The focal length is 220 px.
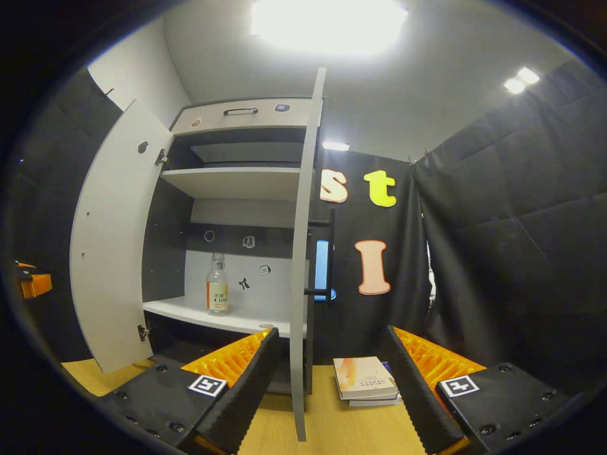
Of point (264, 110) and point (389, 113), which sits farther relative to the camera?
point (389, 113)

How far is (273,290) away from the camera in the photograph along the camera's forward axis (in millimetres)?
760

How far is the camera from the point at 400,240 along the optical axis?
108.2cm

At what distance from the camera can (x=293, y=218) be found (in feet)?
2.699

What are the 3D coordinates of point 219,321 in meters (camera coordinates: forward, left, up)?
(0.495, 0.229, -0.273)

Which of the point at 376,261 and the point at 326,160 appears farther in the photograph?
the point at 326,160

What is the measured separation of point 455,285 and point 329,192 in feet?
2.686

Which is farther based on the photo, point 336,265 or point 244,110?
point 336,265

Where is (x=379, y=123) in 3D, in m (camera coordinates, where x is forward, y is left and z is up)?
(1.771, -0.680, 1.145)

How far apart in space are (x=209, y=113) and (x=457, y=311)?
132.5cm

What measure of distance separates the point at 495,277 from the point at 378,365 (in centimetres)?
59.0

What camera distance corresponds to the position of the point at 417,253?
1033 millimetres

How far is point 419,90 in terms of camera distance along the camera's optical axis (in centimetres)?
135.2

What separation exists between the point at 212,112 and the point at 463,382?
0.861 m

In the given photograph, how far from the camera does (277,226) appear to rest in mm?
815

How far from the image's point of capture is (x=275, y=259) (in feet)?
2.577

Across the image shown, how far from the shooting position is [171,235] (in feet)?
2.244

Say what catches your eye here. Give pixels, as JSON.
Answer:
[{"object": "worktop", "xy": [340, 434]}]
